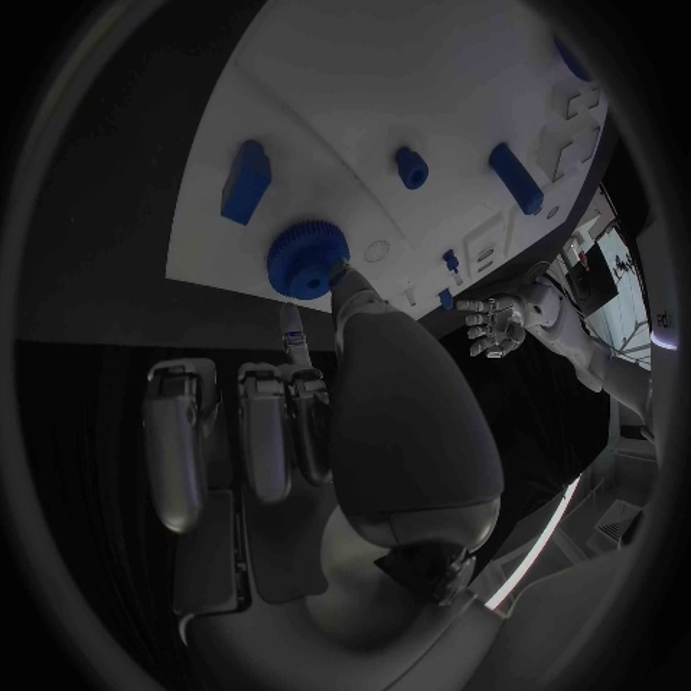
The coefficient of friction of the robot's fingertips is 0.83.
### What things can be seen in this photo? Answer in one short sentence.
Two robot hands and a pale board with several blue parts, including a toothed wheel, a block and a cylinder.

### In this picture, how far from the camera is point 397,258 (cm)?
18.2 centimeters

### Tell me if the gear at 306,258 is nearer to the camera than 20 centimeters.
Yep

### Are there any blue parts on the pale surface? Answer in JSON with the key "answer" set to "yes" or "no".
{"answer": "yes"}

### How far are point 289,269 and point 367,261 from each other (cm)?
7.9 centimeters

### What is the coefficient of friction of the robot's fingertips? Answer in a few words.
It is 0.83.

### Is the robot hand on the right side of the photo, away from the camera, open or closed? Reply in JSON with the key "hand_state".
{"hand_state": "open"}

### I need to know which is nearer the camera, point 319,267 or point 367,261.
Point 319,267

